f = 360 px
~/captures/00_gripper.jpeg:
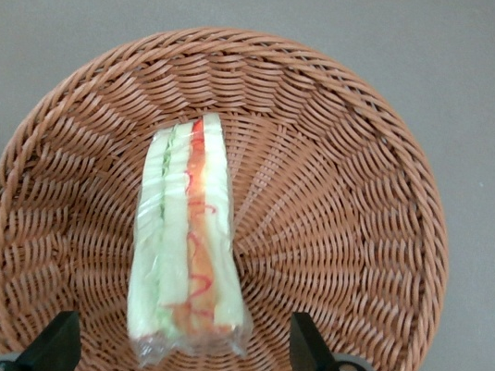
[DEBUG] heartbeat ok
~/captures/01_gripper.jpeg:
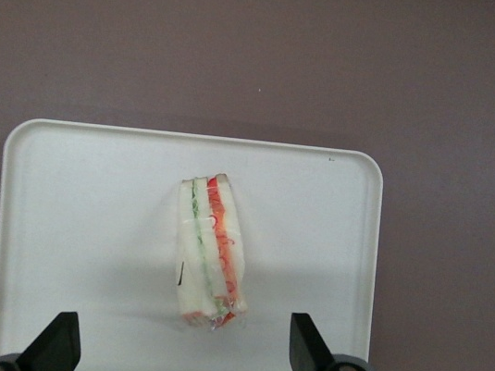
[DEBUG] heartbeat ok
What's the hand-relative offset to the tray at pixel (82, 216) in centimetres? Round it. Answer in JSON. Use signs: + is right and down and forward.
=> {"right_cm": -11, "down_cm": -1, "forward_cm": 19}
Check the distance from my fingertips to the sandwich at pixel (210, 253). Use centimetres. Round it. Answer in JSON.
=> {"value_cm": 13}
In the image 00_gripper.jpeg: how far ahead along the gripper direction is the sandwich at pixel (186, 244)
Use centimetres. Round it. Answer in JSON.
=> {"value_cm": 1}
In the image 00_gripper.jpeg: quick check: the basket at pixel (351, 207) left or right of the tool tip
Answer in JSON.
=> {"value": "right"}
